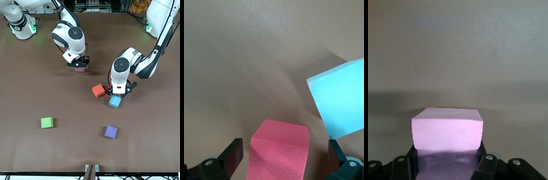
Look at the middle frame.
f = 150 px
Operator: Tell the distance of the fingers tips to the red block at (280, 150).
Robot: ~2.7cm
